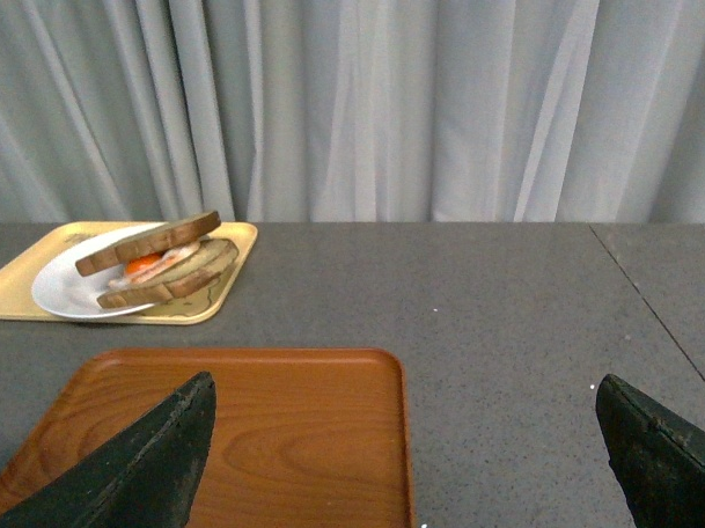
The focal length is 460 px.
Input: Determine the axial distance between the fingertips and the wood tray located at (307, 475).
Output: About 15.2 centimeters, forward only.
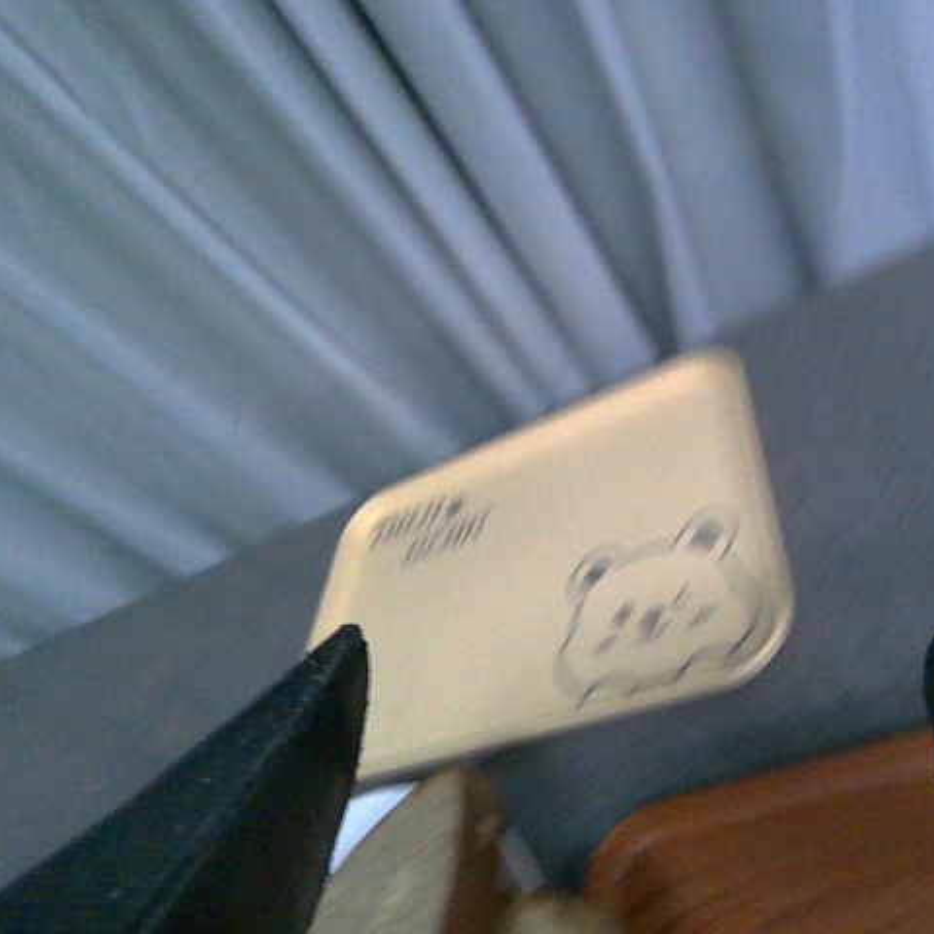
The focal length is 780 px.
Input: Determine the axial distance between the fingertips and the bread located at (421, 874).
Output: About 8.6 centimeters, forward only.
